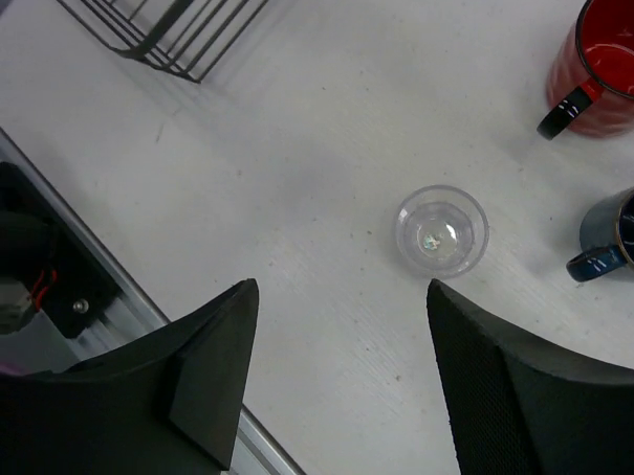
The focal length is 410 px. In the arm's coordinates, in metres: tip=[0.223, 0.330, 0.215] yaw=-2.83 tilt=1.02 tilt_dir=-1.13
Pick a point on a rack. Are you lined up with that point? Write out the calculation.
Rack: pixel (180, 38)
Going straight down, the gripper lands at: (393, 282)
Offset right in the picture ≈ -0.207 m
Offset up in the picture ≈ 0.243 m
Picture right, in the arm's axes = (cos(yaw), sin(yaw)) = (cos(-2.83), sin(-2.83)) = (-0.952, -0.307)
Picture up, in the arm's axes = (-sin(yaw), cos(yaw)) = (0.307, -0.952)
Move = offset right × picture right + offset up × picture up = -0.207 × (-0.952, -0.307) + 0.243 × (0.307, -0.952) = (0.272, -0.168) m
Target = tip + move = (0.223, 0.330) + (0.272, -0.168) = (0.495, 0.162) m
Length of the move = √(0.272² + (-0.168)²) = 0.320 m
Lined up (within 0.02 m)? 0.320 ≥ 0.02, so no
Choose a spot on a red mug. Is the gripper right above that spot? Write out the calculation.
Red mug: pixel (627, 80)
Going straight down, the gripper lands at: (393, 282)
Offset right in the picture ≈ 0.186 m
Offset up in the picture ≈ 0.156 m
Picture right, in the arm's axes = (cos(yaw), sin(yaw)) = (cos(-2.83), sin(-2.83)) = (-0.952, -0.307)
Picture up, in the arm's axes = (-sin(yaw), cos(yaw)) = (0.307, -0.952)
Move = offset right × picture right + offset up × picture up = 0.186 × (-0.952, -0.307) + 0.156 × (0.307, -0.952) = (-0.129, -0.206) m
Target = tip + move = (0.223, 0.330) + (-0.129, -0.206) = (0.094, 0.124) m
Length of the move = √((-0.129)² + (-0.206)²) = 0.243 m
Lined up (within 0.02 m)? 0.243 ≥ 0.02, so no
